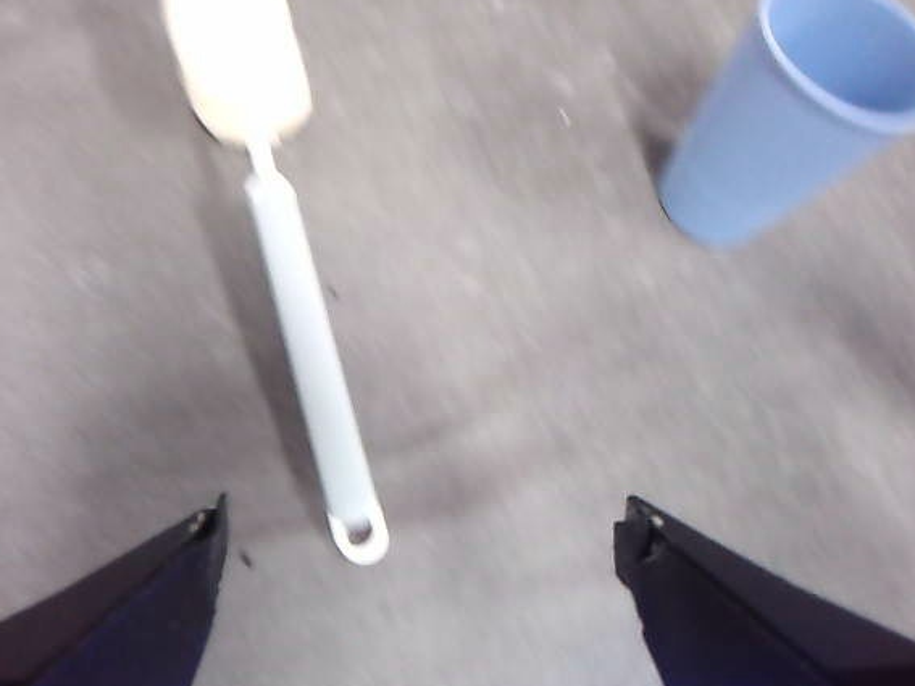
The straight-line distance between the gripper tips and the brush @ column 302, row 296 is 0.181 meters.
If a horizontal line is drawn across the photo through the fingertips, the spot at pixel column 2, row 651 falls below it.
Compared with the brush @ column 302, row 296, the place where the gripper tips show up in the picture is lower.
